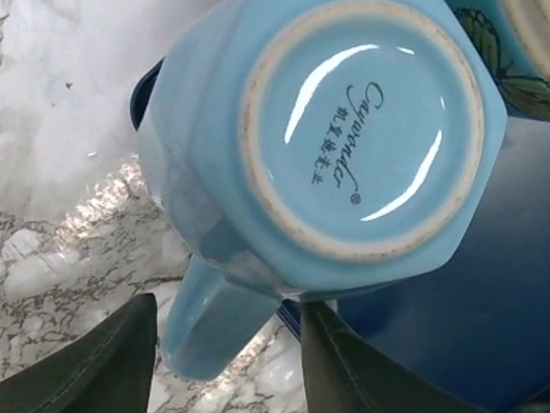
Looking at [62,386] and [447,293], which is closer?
[62,386]

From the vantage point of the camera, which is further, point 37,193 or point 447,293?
point 447,293

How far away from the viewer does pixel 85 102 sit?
0.693 ft

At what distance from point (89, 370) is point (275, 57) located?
61 mm

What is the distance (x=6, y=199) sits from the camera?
21.6 cm

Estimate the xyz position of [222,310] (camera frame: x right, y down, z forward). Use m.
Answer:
(-0.013, 0.025, 0.134)

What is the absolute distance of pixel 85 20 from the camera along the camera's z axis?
206 millimetres

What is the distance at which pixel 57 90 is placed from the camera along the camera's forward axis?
0.21 m

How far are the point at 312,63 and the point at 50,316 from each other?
17.7cm

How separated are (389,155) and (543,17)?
3.7 cm

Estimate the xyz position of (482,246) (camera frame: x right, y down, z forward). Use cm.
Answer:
(8.6, 1.7, 23.7)

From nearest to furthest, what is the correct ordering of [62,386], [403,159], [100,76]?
[62,386], [403,159], [100,76]

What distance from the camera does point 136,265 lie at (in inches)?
8.89

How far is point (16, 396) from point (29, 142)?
154mm

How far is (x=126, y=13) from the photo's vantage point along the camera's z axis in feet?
0.68

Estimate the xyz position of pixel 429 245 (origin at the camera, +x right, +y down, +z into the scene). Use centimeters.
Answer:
(2.9, 0.7, 10.7)

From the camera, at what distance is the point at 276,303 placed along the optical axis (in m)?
0.13

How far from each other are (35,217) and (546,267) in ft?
0.70

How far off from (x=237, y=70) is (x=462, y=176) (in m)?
0.05

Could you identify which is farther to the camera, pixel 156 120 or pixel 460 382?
pixel 460 382

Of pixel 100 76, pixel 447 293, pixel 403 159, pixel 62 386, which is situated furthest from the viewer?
pixel 447 293

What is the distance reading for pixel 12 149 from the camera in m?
0.21

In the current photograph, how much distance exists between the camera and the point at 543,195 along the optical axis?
9.25 inches
